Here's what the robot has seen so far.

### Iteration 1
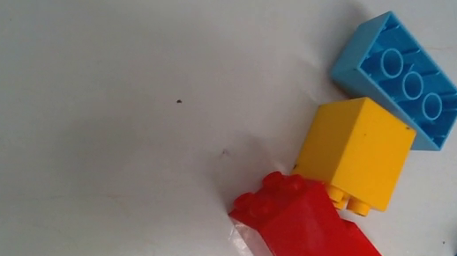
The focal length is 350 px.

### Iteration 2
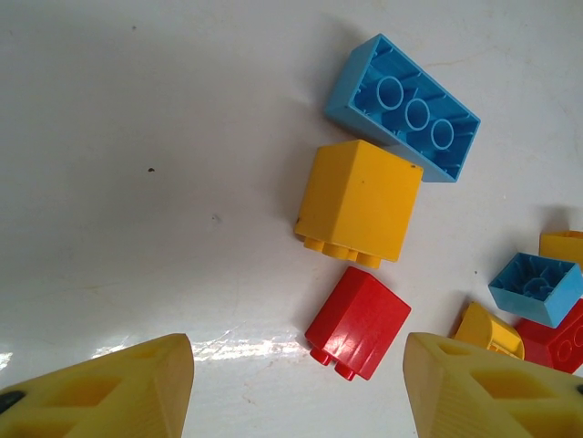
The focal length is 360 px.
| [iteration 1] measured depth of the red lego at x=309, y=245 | 13.3 cm |
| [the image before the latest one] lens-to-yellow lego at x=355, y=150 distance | 13.8 cm |
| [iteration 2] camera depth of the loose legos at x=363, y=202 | 12.9 cm |
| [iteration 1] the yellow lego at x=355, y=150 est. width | 4.3 cm |
